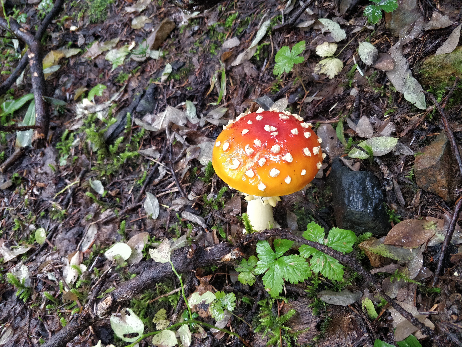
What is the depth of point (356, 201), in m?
0.36
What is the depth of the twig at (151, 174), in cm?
47.8
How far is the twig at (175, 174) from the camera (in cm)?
44.2
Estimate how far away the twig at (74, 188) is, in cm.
49.5
